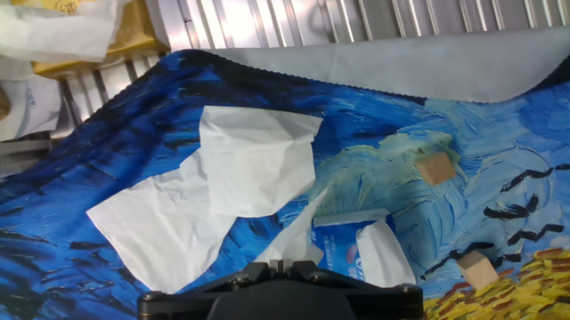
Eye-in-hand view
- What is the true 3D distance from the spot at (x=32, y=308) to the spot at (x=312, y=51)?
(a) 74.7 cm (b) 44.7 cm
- (b) 44.7 cm
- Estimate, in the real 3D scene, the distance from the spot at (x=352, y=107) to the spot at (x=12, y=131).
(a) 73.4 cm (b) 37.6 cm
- (b) 37.6 cm
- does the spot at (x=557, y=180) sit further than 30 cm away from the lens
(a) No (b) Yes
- (b) Yes
